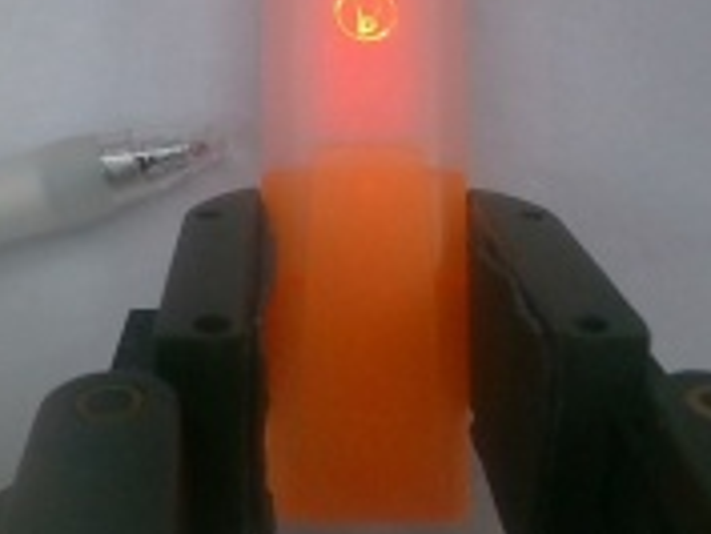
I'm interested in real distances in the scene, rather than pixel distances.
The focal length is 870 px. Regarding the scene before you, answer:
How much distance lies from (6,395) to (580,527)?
0.079 metres

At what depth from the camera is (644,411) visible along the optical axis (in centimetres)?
7.2

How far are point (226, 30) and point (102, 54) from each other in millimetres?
18

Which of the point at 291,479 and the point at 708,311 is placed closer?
the point at 291,479

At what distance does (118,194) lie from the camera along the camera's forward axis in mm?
115

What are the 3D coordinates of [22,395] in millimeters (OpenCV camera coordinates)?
(-46, 18, 118)

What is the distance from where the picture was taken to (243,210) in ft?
0.290

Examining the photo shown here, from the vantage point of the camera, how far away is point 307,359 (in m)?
0.083

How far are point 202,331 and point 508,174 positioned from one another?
0.214 ft

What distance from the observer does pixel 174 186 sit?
0.121 metres

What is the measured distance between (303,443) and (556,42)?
7.2 cm

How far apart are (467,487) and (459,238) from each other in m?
0.024

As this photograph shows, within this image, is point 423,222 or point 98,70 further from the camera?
point 98,70

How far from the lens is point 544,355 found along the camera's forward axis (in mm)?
73

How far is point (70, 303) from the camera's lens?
0.391 feet

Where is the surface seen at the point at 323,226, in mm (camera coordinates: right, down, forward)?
(-3, -4, 84)

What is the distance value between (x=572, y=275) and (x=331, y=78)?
0.029 m

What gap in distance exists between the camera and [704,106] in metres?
0.126

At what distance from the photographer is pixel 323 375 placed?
0.274 feet

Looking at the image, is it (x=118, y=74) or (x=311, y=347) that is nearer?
(x=311, y=347)

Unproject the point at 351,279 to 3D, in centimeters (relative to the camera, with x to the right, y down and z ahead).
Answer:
(-0.1, 0.1, 8.4)
